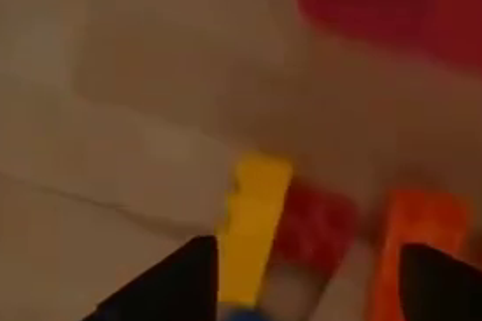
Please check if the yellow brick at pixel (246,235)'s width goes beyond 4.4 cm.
no
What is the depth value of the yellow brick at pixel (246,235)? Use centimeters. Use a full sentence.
The camera sees the yellow brick at pixel (246,235) at a depth of 25 cm.
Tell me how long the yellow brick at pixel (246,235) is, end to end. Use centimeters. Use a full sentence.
Taking its longest dimension, the yellow brick at pixel (246,235) measures about 7 cm.
